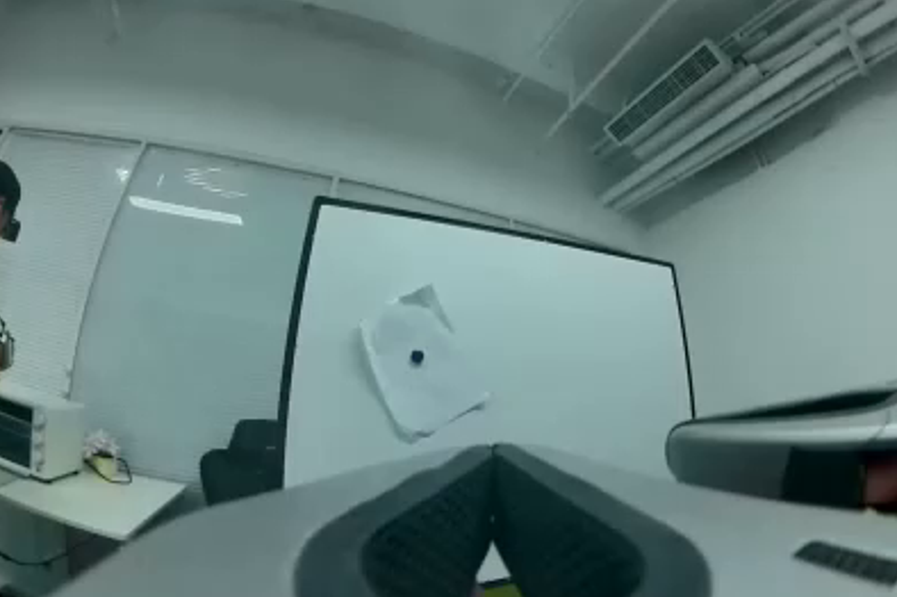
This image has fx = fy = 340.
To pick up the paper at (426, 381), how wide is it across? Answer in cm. approx. 20.2 cm
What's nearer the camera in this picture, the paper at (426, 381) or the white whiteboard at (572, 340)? the paper
